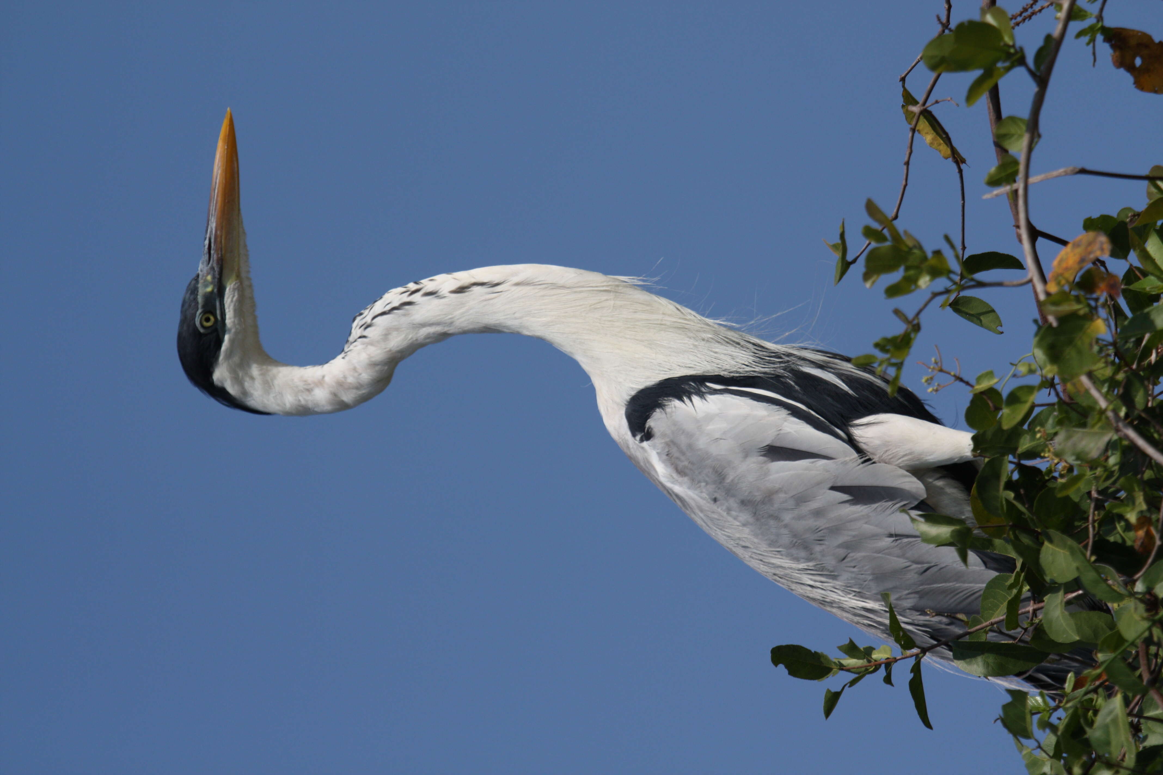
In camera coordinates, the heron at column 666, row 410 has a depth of 113.8 cm.
